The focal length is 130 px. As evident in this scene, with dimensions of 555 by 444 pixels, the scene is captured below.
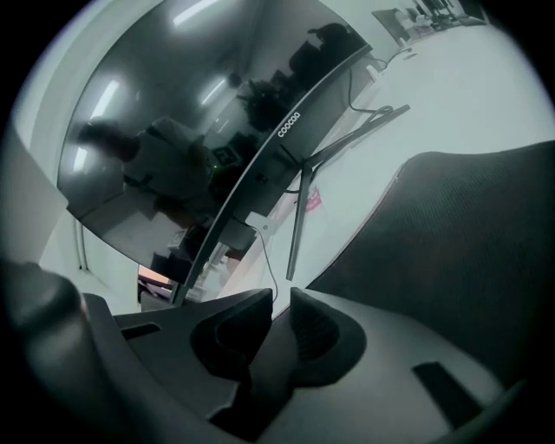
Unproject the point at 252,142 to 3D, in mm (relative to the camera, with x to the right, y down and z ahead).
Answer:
(-35, -102, 147)

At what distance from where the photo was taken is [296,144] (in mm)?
241

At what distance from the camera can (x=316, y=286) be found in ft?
0.438

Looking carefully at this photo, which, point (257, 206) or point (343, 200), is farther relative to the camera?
point (257, 206)

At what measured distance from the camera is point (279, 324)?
0.141 metres

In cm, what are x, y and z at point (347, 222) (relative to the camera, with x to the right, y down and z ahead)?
(7.7, -0.2, 14.4)

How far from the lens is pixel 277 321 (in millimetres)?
146

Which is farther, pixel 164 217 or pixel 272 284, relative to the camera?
pixel 272 284

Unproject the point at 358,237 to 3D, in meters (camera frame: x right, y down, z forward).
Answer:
(0.079, 0.013, 0.122)

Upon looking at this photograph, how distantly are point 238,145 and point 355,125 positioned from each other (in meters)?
0.262

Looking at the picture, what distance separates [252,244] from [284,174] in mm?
201

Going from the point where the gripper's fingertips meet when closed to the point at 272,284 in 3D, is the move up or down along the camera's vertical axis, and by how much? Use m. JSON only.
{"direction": "down", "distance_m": 0.042}

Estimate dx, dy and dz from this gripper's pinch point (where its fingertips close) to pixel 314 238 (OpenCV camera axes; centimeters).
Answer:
(5.3, -3.3, 6.9)

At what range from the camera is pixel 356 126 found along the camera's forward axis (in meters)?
0.222

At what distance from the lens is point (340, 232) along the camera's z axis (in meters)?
0.145

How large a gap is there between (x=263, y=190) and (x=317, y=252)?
191 millimetres

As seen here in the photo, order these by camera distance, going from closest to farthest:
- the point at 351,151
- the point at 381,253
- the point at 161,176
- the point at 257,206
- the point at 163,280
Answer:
1. the point at 381,253
2. the point at 161,176
3. the point at 351,151
4. the point at 257,206
5. the point at 163,280

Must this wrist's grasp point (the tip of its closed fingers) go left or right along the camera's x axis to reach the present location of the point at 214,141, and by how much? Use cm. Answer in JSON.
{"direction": "left", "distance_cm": 7.2}

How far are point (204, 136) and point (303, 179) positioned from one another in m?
0.173

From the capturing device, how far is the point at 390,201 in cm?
10.6

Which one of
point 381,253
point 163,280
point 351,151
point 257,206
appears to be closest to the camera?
point 381,253

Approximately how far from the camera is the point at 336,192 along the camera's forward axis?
18.3 centimetres

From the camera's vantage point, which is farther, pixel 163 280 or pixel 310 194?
pixel 163 280

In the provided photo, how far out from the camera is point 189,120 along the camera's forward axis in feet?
0.370

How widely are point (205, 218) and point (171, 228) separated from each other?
55 mm

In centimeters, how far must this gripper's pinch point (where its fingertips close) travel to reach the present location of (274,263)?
12.1

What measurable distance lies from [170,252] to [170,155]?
139 millimetres
